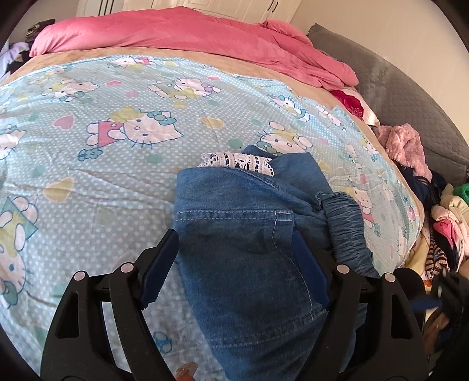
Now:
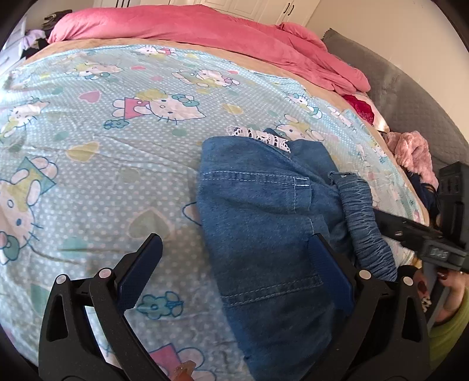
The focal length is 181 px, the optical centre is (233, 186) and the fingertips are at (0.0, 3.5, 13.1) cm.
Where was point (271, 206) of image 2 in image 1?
[250, 244]
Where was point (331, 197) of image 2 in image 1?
[317, 227]
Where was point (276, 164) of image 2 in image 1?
[257, 192]
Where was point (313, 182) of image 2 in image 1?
[297, 214]
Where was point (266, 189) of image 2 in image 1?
[244, 227]
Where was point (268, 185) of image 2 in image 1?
[245, 222]
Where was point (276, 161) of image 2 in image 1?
[257, 189]
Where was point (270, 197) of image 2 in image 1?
[248, 236]
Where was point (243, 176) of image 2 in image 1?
[218, 215]
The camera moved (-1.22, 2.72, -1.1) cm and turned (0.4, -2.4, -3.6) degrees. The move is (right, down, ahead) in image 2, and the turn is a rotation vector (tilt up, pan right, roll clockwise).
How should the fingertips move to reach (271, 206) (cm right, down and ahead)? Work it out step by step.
Same point in image 1: (250, 244)
Lens distortion: small
Without the rotation = (250, 244) rotated by (-0.4, 2.4, 3.6) degrees = (254, 247)
Shift in y = 247 - 206 = 41 px
Pixels from centre = 247 - 186 = 61 px
Depth = (focal length * move down - pixels from centre * move ahead) / shift = (181 * 2.72 - 61 * (-1.1)) / 41 = (492.32 - (-67.1)) / 41 = 559.42 / 41 = 13.6 cm
Right of the camera = (x - centre x) * depth / focal length = (271 - 233) * 13.6 / 181 = 2.9 cm
Down from the camera = (y - centre y) * depth / focal length = (206 - 186) * 13.6 / 181 = 1.5 cm
From the fingertips = (right, down, depth) - fingertips = (2.9, 1.5, 13.6) - (0.0, 3.5, 13.1) = (2.9, -2.0, 0.5) cm
If I closed now, would that point be between the fingertips? maybe
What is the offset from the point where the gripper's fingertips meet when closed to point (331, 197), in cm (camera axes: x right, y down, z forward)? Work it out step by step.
Same point in image 1: (317, 227)
Lens distortion: too large to triangulate
Depth by eye ≈ 14.3 cm
Right of the camera ≈ 8.6 cm
Down from the camera ≈ 0.9 cm
From the fingertips = (right, down, depth) - fingertips = (8.6, 0.9, 14.3) - (0.0, 3.5, 13.1) = (8.6, -2.6, 1.2) cm
If I closed now, would that point be between the fingertips? no
